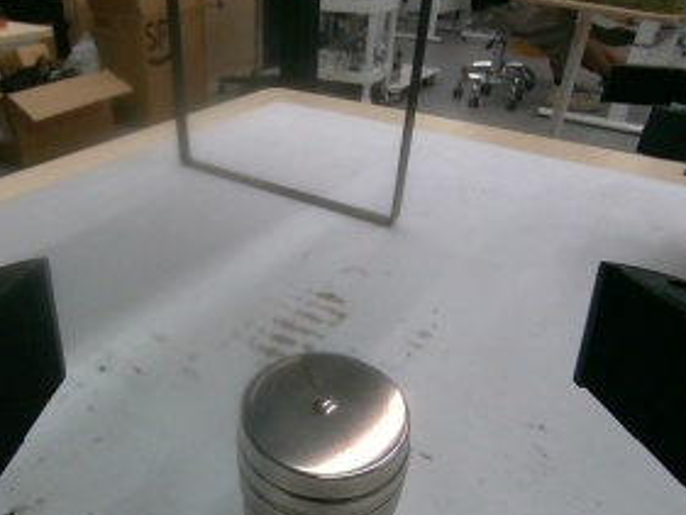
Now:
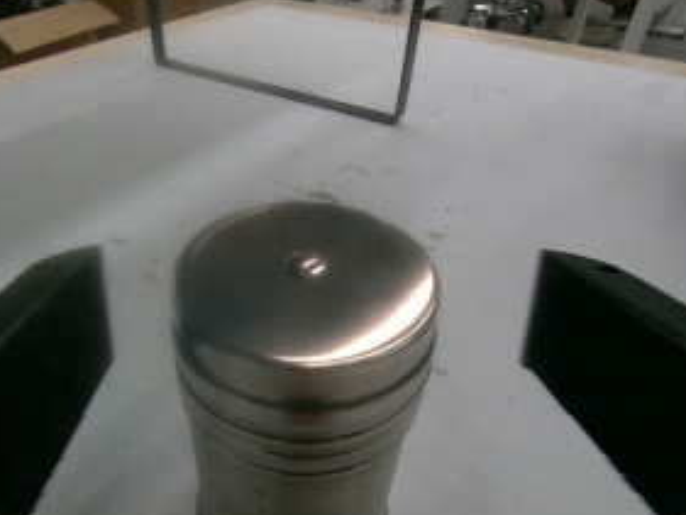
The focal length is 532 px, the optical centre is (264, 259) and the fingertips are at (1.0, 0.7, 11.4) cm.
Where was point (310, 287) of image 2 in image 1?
[327, 421]
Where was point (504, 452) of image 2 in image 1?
out of view
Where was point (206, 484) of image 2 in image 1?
out of view
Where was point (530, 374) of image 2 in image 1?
[498, 460]
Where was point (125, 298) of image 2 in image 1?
[169, 391]
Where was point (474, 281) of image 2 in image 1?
[455, 376]
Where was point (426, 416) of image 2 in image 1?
[412, 495]
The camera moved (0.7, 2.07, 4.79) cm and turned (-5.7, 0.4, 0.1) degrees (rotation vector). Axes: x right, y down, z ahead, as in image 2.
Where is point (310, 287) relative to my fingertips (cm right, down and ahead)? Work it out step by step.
Match in image 1: (327, 421)
Lens distortion: small
Corrected for the turn = (327, 421) rotated by (5.7, -0.4, -0.1) degrees = (322, 364)
Parallax in y = 364 − 287 = 77 px
Pixels from centre = 364 − 259 = 105 px
Depth = (focal length × move down − pixels from centre × move ahead) / parallax = (532 × 2.07 − 105 × 4.79) / 77 = (1101.24 − 502.95) / 77 = 598.29 / 77 = 7.8 cm
Right of the camera = (x − centre x) × depth / focal length = (310 − 264) × 7.8 / 532 = 0.7 cm
Down from the camera = (y − centre y) × depth / focal length = (287 − 259) × 7.8 / 532 = 0.4 cm
Offset = (right, down, depth) − fingertips = (0.7, 0.4, 7.8) − (1.0, 0.7, 11.4) = (-0.3, -0.3, -3.6) cm
Between the fingers? maybe
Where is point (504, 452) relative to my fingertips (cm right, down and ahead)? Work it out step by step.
Match in image 1: out of view, so can't triangulate
Estimated depth ≈ 14.4 cm
Right of the camera = (x − centre x) × depth / focal length = (504 − 264) × 14.4 / 532 = 6.5 cm
Down from the camera = (y − centre y) × depth / focal length = (452 − 259) × 14.4 / 532 = 5.2 cm
Offset = (right, down, depth) − fingertips = (6.5, 5.2, 14.4) − (1.0, 0.7, 11.4) = (5.5, 4.5, 3.0) cm
Between the fingers? no
